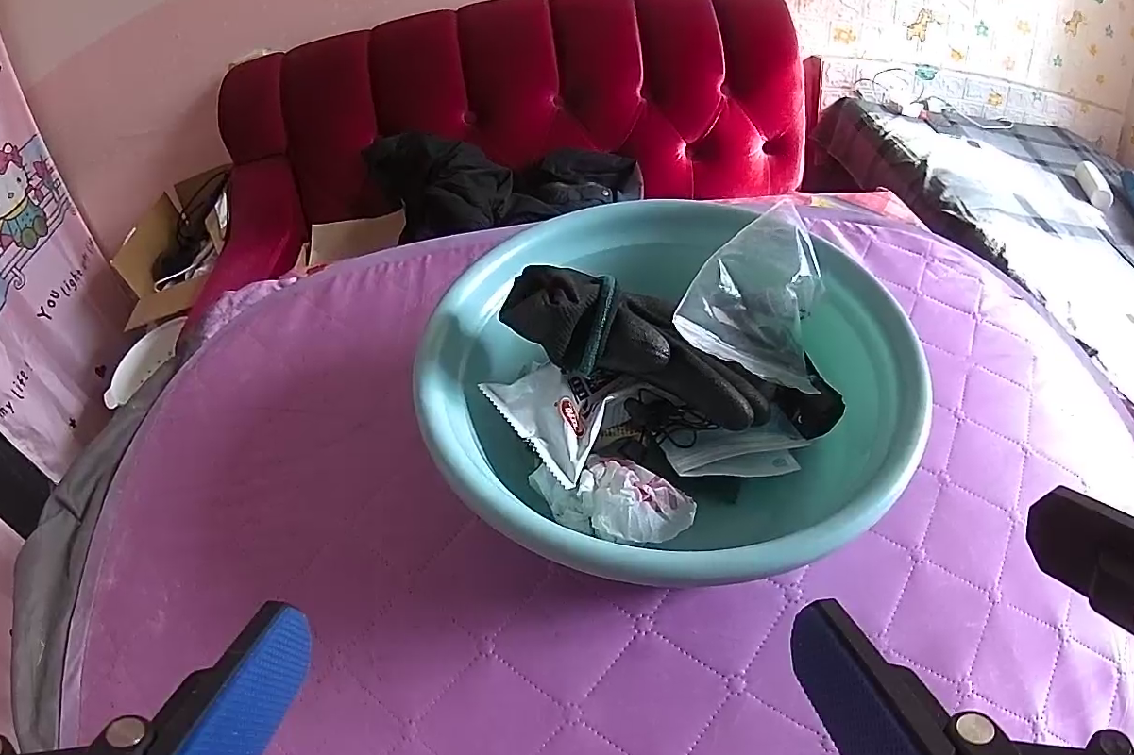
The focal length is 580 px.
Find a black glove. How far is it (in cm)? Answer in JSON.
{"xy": [633, 344], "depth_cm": 28.3}
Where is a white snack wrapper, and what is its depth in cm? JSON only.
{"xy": [556, 424], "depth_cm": 30.0}
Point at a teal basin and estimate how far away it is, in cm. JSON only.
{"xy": [886, 503], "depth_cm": 21.0}
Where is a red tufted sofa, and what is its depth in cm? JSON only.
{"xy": [604, 79], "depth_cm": 98.8}
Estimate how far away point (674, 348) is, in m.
0.288
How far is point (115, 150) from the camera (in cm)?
102.7
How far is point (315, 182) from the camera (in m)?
1.036
